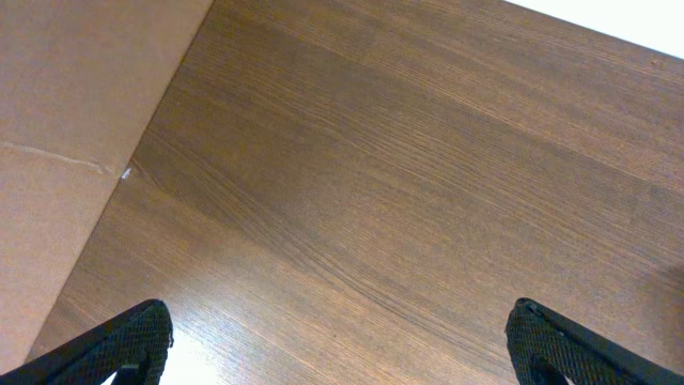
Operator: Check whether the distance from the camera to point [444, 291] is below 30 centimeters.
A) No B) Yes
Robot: A
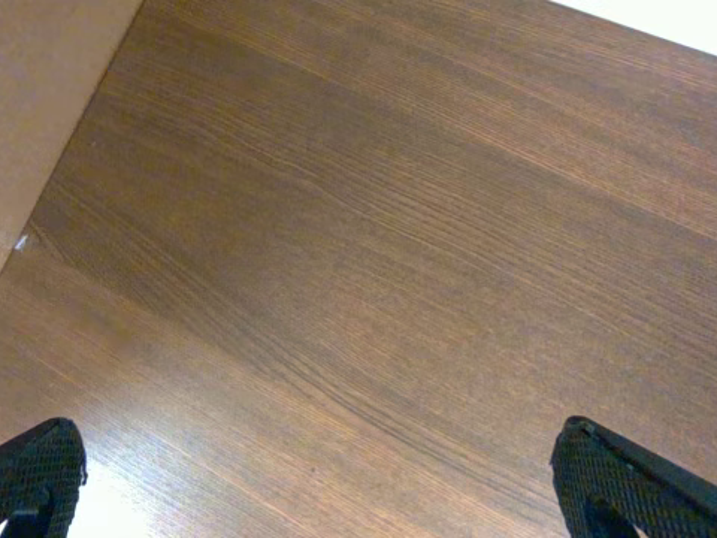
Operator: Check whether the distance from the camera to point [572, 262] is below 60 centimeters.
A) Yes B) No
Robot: A
